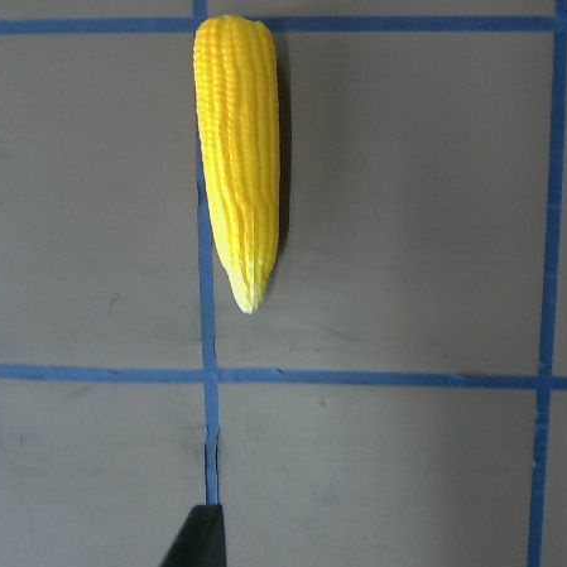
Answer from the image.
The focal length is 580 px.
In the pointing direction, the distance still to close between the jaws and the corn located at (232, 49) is 209 millimetres.
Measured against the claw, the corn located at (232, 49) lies left.
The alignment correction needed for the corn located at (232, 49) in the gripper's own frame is 84 millimetres left and 189 millimetres up.
